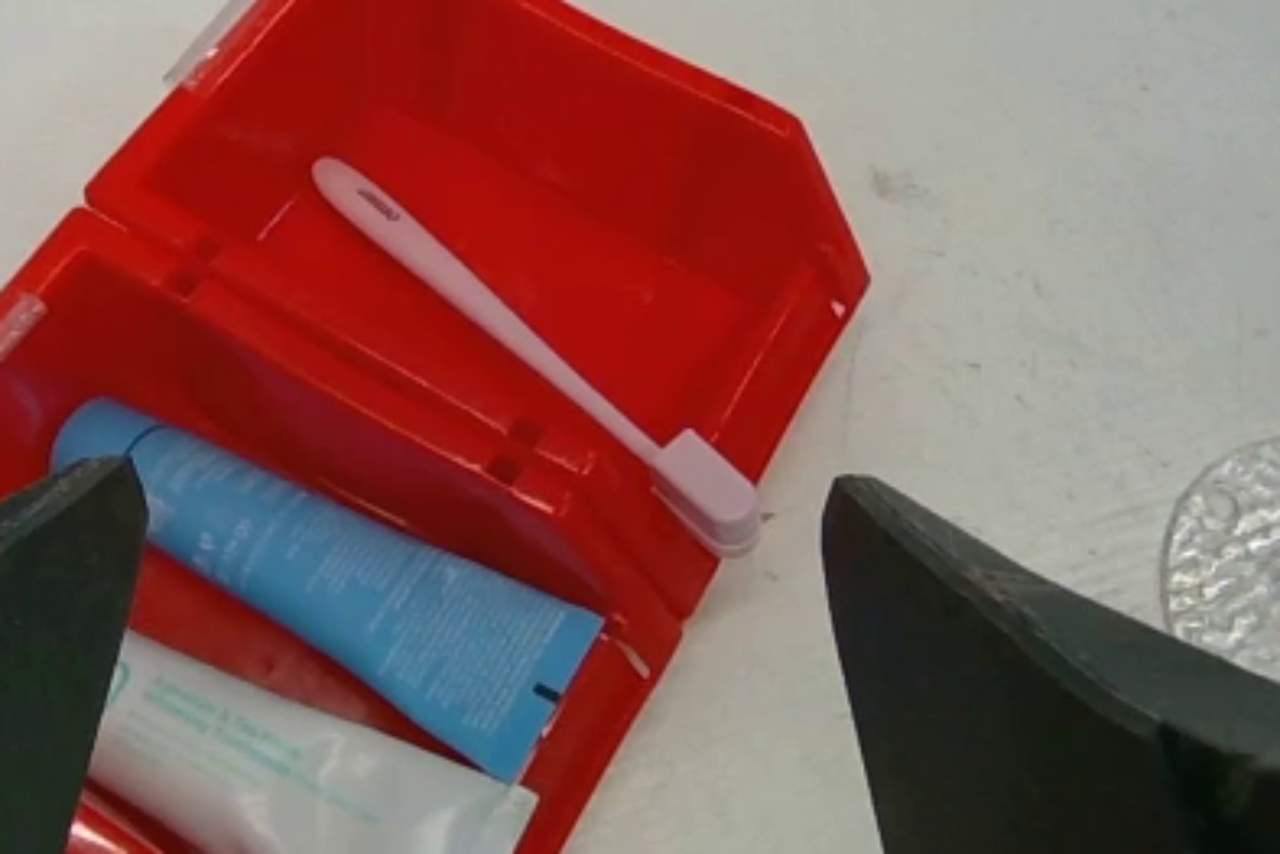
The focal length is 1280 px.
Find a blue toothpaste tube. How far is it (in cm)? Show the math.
Position in the image: (456, 644)
Edge pixels: (52, 449), (557, 701)
Span in the image = sqrt((557 - 52)**2 + (701 - 449)**2) = 564 px
Actual span ~ 14.0 cm
Depth = focal length * actual span / span in the image = 1280 * 14.0 / 564 = 31.8 cm
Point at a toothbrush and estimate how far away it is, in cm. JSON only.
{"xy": [703, 485], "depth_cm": 29.3}
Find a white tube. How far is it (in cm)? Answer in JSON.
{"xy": [349, 826], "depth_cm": 28.0}
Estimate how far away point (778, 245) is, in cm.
35.5
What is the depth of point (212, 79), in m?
0.31
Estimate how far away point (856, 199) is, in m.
0.42
